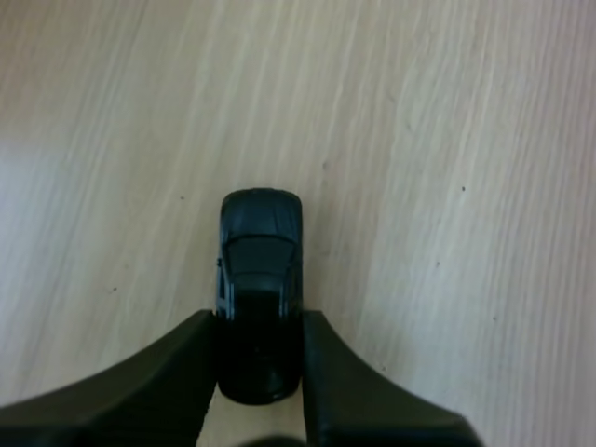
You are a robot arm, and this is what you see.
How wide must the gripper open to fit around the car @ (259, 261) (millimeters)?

25 millimeters

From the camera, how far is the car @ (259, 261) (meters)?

0.107 meters

